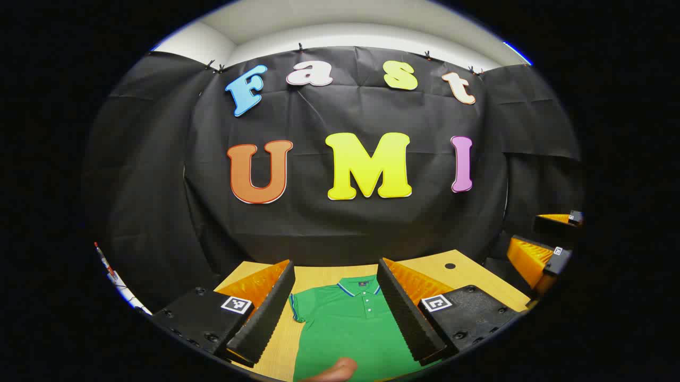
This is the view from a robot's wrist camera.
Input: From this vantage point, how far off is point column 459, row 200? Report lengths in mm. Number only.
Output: 643
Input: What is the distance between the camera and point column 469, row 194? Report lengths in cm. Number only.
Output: 64.2
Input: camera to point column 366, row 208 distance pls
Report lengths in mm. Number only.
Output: 632
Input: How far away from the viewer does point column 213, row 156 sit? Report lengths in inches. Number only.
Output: 22.3
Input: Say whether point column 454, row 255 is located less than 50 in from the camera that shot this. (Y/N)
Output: Y.
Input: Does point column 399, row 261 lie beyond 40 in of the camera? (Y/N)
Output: N.
